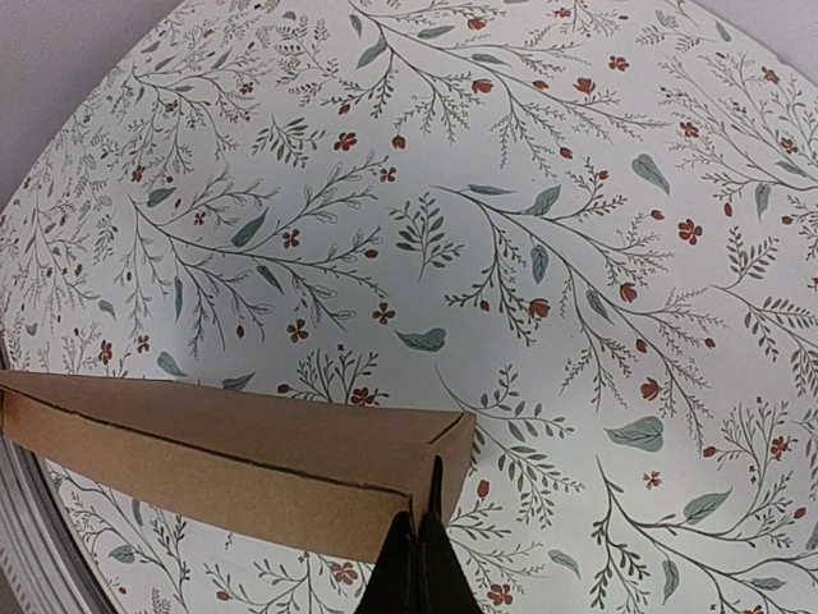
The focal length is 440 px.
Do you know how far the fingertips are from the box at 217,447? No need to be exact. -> around 2 inches
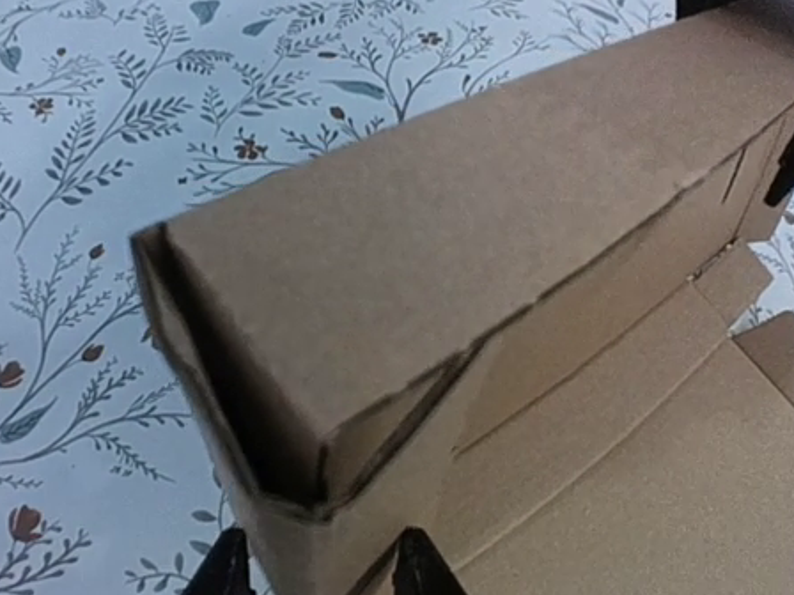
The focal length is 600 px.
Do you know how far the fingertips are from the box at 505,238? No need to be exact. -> around 3 inches
